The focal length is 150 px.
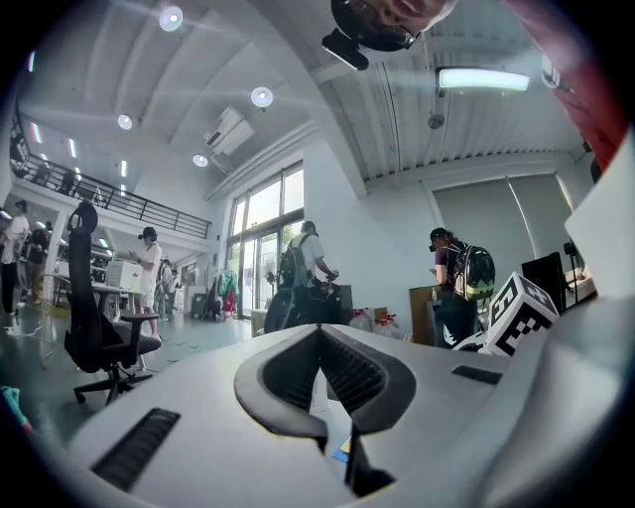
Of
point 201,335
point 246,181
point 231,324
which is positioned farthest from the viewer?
point 246,181

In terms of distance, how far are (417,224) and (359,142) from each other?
1580 millimetres

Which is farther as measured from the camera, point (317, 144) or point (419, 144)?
point (317, 144)

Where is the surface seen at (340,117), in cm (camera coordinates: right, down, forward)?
(27.5, -160.5, 142.9)

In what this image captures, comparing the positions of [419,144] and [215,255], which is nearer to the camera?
[419,144]

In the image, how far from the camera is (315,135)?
3613mm

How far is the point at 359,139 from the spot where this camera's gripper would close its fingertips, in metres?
2.40

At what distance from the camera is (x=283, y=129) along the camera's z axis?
394.6 cm

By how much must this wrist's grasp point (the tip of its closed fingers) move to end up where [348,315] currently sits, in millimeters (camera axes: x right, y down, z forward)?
(397, 771, 1750)

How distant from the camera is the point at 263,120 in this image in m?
3.58

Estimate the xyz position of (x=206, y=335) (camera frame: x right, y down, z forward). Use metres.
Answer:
(-2.166, 1.643, 2.326)

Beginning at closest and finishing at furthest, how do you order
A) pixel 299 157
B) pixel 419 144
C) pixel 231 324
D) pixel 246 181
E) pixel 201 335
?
pixel 419 144 < pixel 201 335 < pixel 231 324 < pixel 299 157 < pixel 246 181

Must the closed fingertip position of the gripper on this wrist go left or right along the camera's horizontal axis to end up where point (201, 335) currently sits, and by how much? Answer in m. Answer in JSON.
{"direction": "left", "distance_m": 2.261}

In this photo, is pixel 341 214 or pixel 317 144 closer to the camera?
pixel 341 214

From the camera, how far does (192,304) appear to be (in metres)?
4.46

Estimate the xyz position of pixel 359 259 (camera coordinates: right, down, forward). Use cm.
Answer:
(73.0, 12.9, 256.3)

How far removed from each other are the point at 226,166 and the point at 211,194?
4.941 feet

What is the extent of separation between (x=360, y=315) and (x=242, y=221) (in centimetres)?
482.4

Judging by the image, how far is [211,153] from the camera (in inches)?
163.30

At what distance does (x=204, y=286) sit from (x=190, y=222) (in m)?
2.57

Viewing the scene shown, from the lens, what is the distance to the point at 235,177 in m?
4.74

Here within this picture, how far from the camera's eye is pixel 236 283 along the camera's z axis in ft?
14.01

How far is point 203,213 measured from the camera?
5.35m

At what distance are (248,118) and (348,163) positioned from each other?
4.06 meters

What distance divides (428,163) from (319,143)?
2.79 metres

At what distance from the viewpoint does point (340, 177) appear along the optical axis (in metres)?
3.05

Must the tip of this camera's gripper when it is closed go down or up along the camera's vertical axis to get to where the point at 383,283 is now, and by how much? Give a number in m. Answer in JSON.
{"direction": "down", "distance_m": 0.455}
